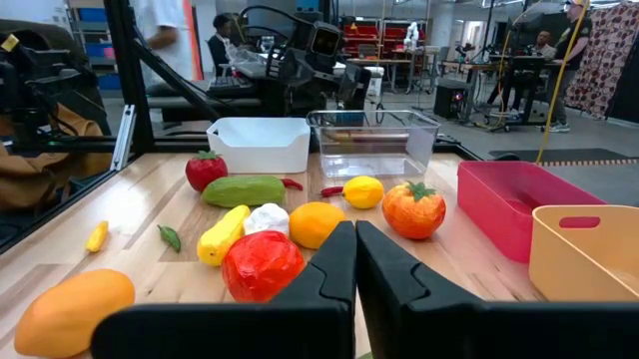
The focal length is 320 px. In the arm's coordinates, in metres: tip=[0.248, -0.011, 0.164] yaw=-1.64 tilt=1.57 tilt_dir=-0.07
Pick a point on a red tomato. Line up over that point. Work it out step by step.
Red tomato: at (207, 169)
Spot straight below the gripper: below the image
Error right in the image ≈ -0.194 m
Error up in the image ≈ 0.385 m
Image right, in the arm's axes = (cos(yaw), sin(yaw)) = (cos(-1.64), sin(-1.64)) = (-0.069, -0.998)
Image up, in the arm's axes = (-sin(yaw), cos(yaw)) = (0.998, -0.069)
Move = error right × image right + error up × image up = -0.194 × (-0.069, -0.998) + 0.385 × (0.998, -0.069) = (0.398, 0.167) m
Goal = tip + move = (0.248, -0.011) + (0.398, 0.167) = (0.646, 0.156) m
Distance to move = √(0.398² + 0.167²) = 0.432 m
Lined up before the move (within 0.02 m)? 0.432 ≥ 0.02, so no
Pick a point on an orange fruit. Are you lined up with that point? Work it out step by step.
Orange fruit: at (316, 218)
Spot straight below the gripper: below the image
Error right in the image ≈ -0.018 m
Error up in the image ≈ 0.248 m
Image right, in the arm's axes = (cos(yaw), sin(yaw)) = (cos(-1.64), sin(-1.64)) = (-0.069, -0.998)
Image up, in the arm's axes = (-sin(yaw), cos(yaw)) = (0.998, -0.069)
Move = error right × image right + error up × image up = -0.018 × (-0.069, -0.998) + 0.248 × (0.998, -0.069) = (0.249, 0.001) m
Goal = tip + move = (0.248, -0.011) + (0.249, 0.001) = (0.497, -0.010) m
Distance to move = √(0.249² + 0.001²) = 0.249 m
Lined up (within 0.02 m)? 0.249 ≥ 0.02, so no
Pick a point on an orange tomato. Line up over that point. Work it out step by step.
Orange tomato: at (413, 205)
Spot straight below the gripper: below the image
Error right in the image ≈ 0.103 m
Error up in the image ≈ 0.270 m
Image right, in the arm's axes = (cos(yaw), sin(yaw)) = (cos(-1.64), sin(-1.64)) = (-0.069, -0.998)
Image up, in the arm's axes = (-sin(yaw), cos(yaw)) = (0.998, -0.069)
Move = error right × image right + error up × image up = 0.103 × (-0.069, -0.998) + 0.270 × (0.998, -0.069) = (0.262, -0.121) m
Goal = tip + move = (0.248, -0.011) + (0.262, -0.121) = (0.510, -0.132) m
Distance to move = √(0.262² + (-0.121)²) = 0.289 m
Lined up before the move (within 0.02 m)? 0.289 ≥ 0.02, so no
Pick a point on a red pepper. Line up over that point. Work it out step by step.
Red pepper: at (331, 190)
Spot straight below the gripper: below the image
Error right in the image ≈ 0.004 m
Error up in the image ≈ 0.406 m
Image right, in the arm's axes = (cos(yaw), sin(yaw)) = (cos(-1.64), sin(-1.64)) = (-0.069, -0.998)
Image up, in the arm's axes = (-sin(yaw), cos(yaw)) = (0.998, -0.069)
Move = error right × image right + error up × image up = 0.004 × (-0.069, -0.998) + 0.406 × (0.998, -0.069) = (0.405, -0.032) m
Goal = tip + move = (0.248, -0.011) + (0.405, -0.032) = (0.653, -0.043) m
Distance to move = √(0.405² + (-0.032)²) = 0.406 m
Lined up before the move (within 0.02 m)? 0.406 ≥ 0.02, so no
